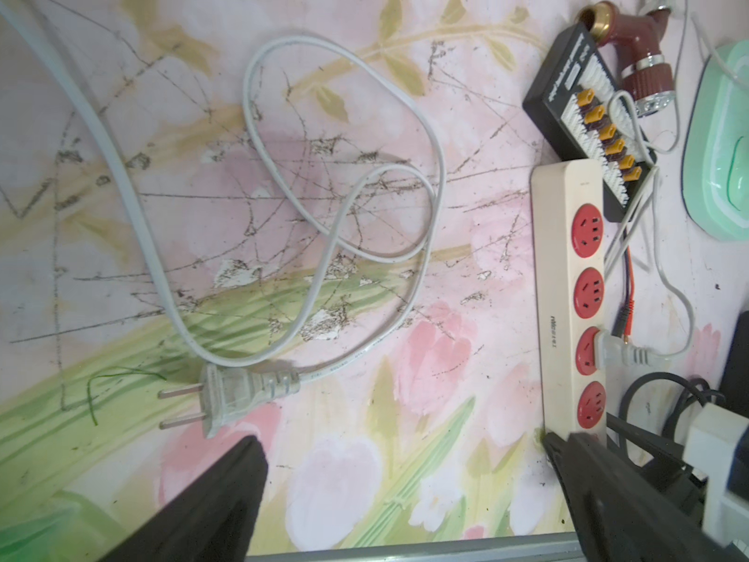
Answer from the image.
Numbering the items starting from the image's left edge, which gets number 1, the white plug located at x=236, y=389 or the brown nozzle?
the white plug
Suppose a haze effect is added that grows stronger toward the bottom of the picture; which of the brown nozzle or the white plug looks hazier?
the white plug
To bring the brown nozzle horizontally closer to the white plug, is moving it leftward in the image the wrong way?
no
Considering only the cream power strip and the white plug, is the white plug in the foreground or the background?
the foreground
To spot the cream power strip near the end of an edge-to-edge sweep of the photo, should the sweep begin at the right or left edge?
left
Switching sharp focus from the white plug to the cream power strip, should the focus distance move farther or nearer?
farther
